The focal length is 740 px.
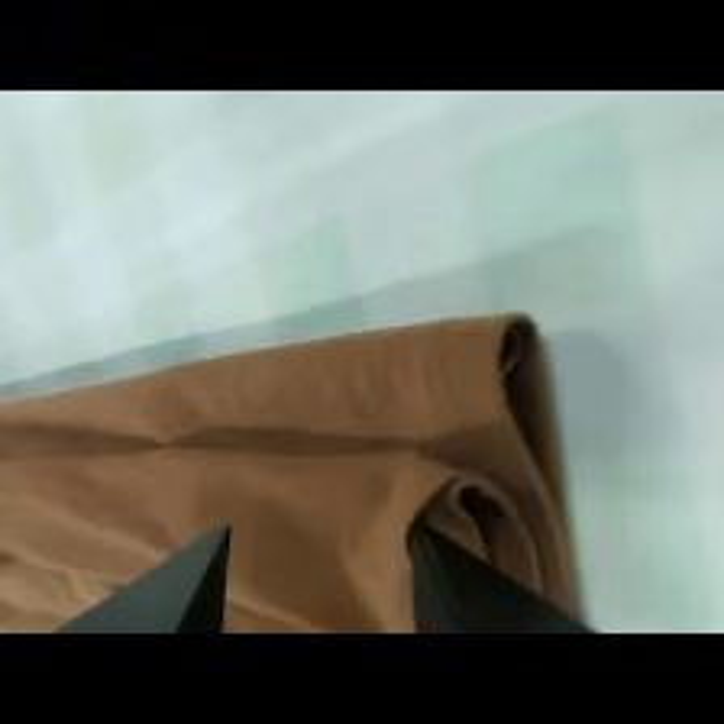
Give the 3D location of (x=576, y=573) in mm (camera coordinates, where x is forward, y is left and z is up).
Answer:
(189, -67, -44)

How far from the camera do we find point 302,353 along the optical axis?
0.227 metres

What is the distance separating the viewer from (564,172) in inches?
6.54

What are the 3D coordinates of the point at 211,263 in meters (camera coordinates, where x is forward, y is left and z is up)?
(0.259, 0.036, 0.049)

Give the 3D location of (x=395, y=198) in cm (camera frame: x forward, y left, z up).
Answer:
(19.8, -2.2, 5.5)

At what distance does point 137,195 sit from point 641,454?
200 millimetres

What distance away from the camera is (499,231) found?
0.180 metres

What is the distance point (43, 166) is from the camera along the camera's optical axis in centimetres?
31.9

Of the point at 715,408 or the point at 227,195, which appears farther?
the point at 227,195

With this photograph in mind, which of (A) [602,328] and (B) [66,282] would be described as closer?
(A) [602,328]

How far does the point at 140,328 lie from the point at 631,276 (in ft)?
0.649

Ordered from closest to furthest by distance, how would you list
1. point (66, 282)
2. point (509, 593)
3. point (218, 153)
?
point (509, 593)
point (218, 153)
point (66, 282)

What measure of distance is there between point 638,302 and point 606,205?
0.073 feet

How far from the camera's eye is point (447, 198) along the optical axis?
18.8cm

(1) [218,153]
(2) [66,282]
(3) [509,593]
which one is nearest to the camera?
(3) [509,593]

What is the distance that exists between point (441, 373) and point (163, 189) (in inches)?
5.25

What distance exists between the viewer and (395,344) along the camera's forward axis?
20.3 centimetres

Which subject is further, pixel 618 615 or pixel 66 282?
pixel 66 282

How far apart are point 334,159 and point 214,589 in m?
0.122

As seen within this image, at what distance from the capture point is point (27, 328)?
37.2 cm

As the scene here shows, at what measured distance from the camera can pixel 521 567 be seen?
0.622 feet

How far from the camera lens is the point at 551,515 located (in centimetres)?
18.4

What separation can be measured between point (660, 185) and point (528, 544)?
0.292ft
